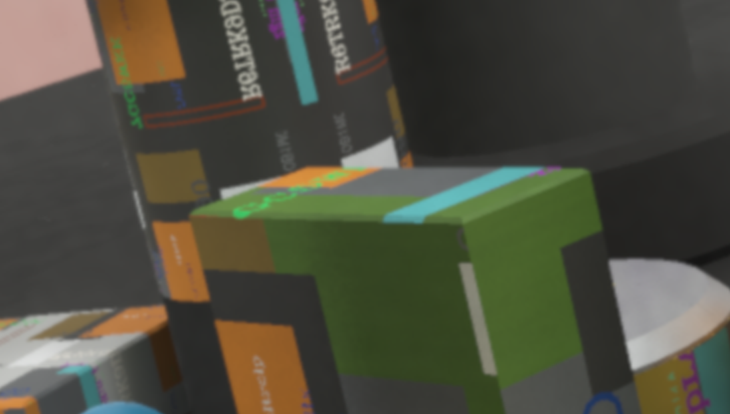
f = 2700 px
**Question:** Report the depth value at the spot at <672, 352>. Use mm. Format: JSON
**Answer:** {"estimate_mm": 482}

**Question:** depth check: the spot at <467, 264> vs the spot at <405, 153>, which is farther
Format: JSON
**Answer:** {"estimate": "spot at <405, 153>"}

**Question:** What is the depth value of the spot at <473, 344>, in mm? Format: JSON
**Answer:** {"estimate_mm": 402}

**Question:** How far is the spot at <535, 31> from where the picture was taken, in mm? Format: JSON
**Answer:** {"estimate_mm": 673}

